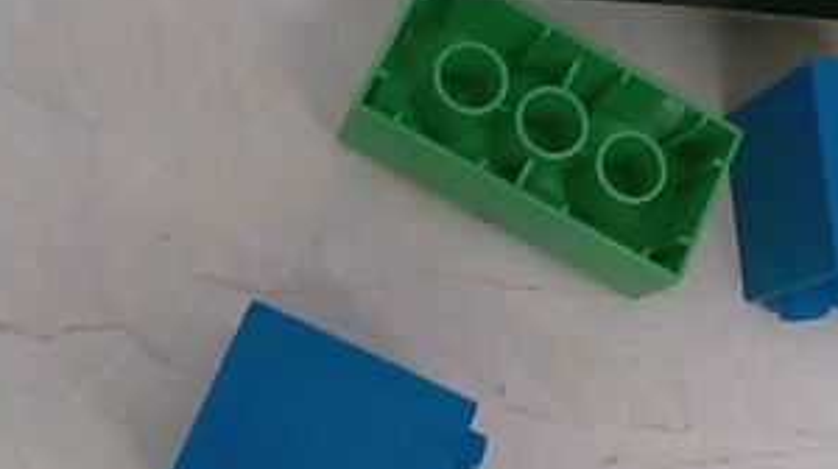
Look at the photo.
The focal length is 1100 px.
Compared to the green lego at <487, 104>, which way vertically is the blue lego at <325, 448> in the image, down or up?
down
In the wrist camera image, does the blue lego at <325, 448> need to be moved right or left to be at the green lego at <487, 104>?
right
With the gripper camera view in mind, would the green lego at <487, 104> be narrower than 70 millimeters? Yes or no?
yes
